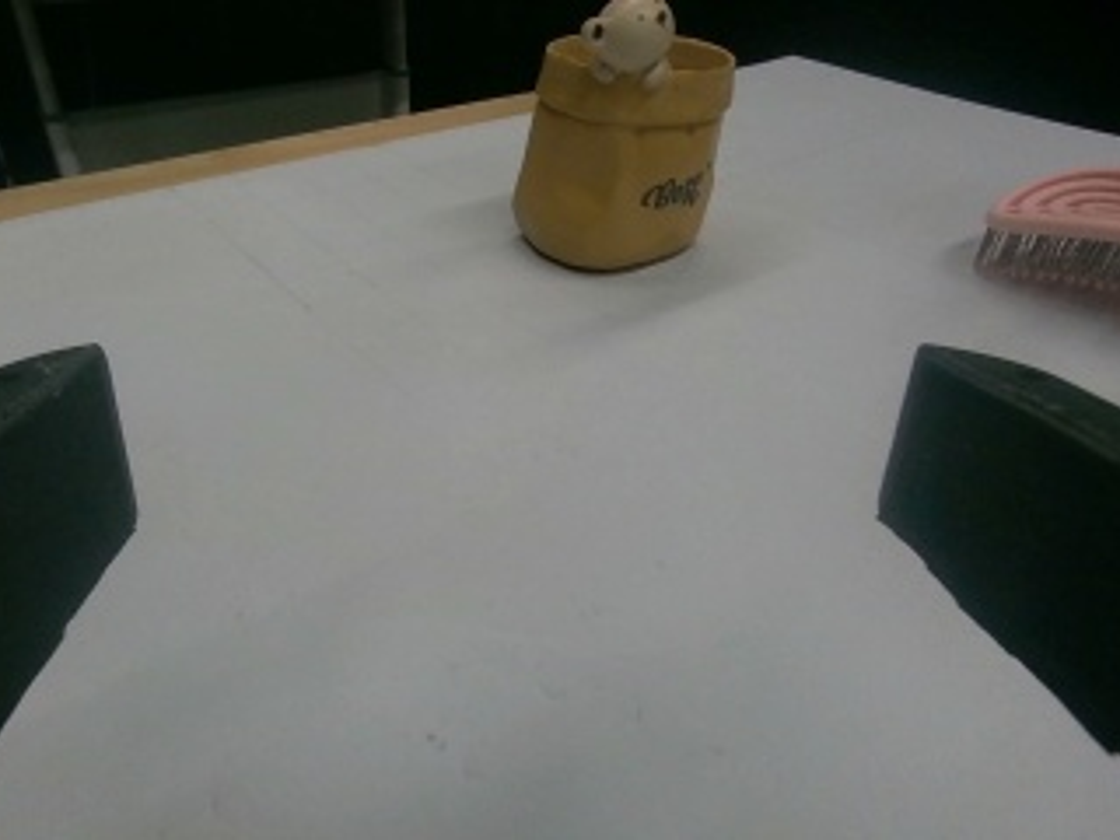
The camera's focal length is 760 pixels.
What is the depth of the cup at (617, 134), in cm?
30.4
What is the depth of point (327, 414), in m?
0.236
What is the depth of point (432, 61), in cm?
179.3
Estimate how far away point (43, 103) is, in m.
1.401
